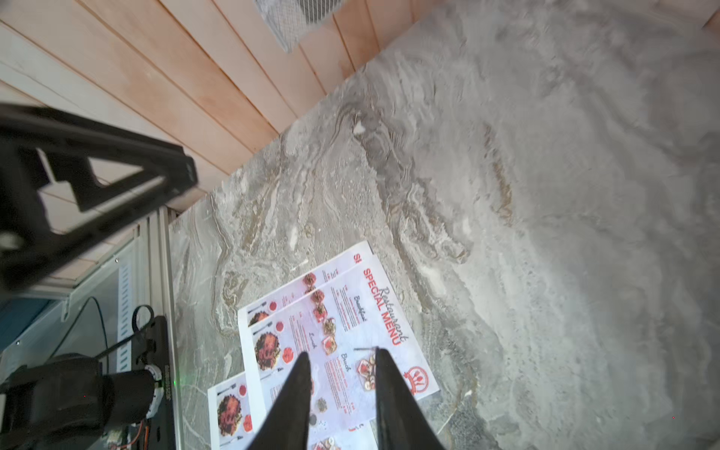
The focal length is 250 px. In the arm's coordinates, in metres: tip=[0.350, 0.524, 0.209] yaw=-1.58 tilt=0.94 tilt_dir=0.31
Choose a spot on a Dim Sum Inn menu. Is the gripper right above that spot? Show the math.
Dim Sum Inn menu: pixel (348, 316)
Where the gripper would land: (418, 349)
Gap right in the picture ≈ -0.076 m
Gap up in the picture ≈ 0.031 m
Picture right, in the arm's axes = (cos(yaw), sin(yaw)) = (cos(-1.58), sin(-1.58)) = (-0.009, -1.000)
Picture up, in the arm's axes = (-sin(yaw), cos(yaw)) = (1.000, -0.009)
Move = gap right × picture right + gap up × picture up = -0.076 × (-0.009, -1.000) + 0.031 × (1.000, -0.009) = (0.032, 0.076) m
Goal = tip + move = (0.350, 0.524) + (0.032, 0.076) = (0.382, 0.600) m
Distance to move = √(0.032² + 0.076²) = 0.082 m
Lined up (within 0.02 m)? 0.082 ≥ 0.02, so no
